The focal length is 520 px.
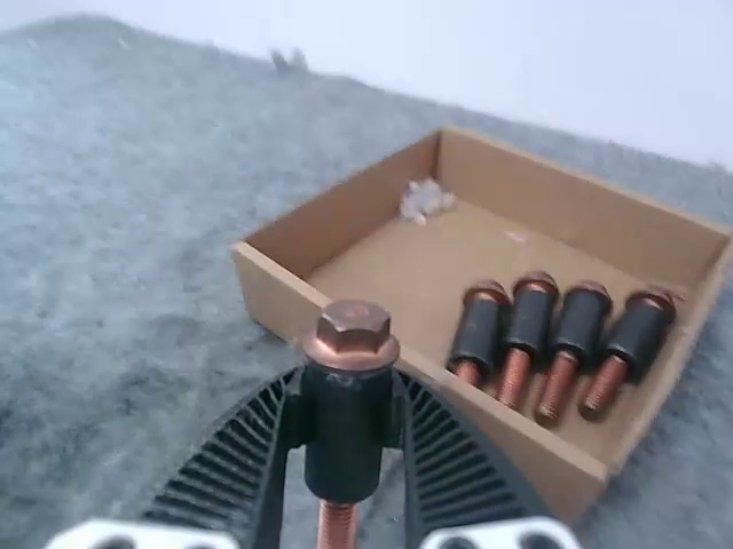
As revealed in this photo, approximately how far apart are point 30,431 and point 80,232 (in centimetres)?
13.3

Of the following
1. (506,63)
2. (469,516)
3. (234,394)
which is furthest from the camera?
(506,63)

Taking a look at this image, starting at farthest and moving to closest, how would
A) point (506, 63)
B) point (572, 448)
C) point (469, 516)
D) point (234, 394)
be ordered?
point (506, 63) > point (234, 394) > point (572, 448) > point (469, 516)

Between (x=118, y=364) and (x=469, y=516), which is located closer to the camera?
(x=469, y=516)

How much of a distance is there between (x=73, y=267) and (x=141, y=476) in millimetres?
137

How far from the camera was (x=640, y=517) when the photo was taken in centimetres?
17.8

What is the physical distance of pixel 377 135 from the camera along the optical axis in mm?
403

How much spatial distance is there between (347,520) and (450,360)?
9.4cm

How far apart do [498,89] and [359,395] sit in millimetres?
368

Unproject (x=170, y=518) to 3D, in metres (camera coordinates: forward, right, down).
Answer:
(0.078, -0.029, 0.037)

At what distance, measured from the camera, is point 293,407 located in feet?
0.371

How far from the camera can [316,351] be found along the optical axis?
115mm

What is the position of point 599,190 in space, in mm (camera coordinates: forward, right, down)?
(267, 121, -42)

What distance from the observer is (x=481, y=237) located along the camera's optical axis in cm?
29.9

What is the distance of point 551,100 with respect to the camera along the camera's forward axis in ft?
1.321

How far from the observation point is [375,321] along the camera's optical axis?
115 millimetres

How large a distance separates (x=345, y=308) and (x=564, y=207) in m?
0.205

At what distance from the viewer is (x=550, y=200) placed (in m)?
0.287

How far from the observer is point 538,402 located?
203 millimetres

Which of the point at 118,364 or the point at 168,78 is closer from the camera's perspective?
the point at 118,364

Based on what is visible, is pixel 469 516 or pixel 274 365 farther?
pixel 274 365

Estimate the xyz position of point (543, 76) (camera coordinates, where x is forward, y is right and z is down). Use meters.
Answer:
(0.395, 0.137, -0.148)

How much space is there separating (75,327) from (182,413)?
0.078m
